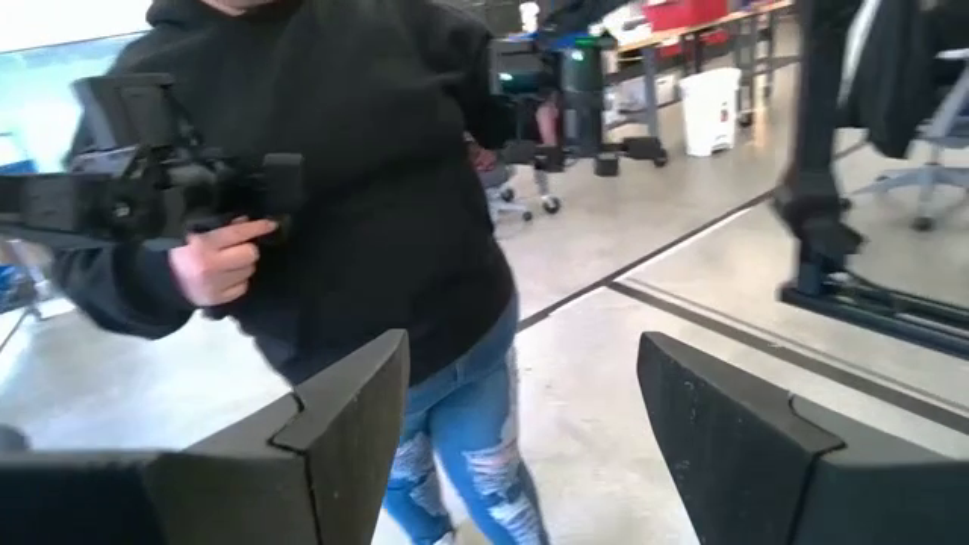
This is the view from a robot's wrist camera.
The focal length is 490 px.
what sideways move puts the gripper in line with the dark hoodie at (350, 182)?
1: 14.8 cm to the left
2: 14.8 cm to the right
Answer:
1
In gripper-forward terms, how far away is the dark hoodie at (350, 182) from the tips?
1: 19.6 cm
2: 41.2 cm
Answer:
2
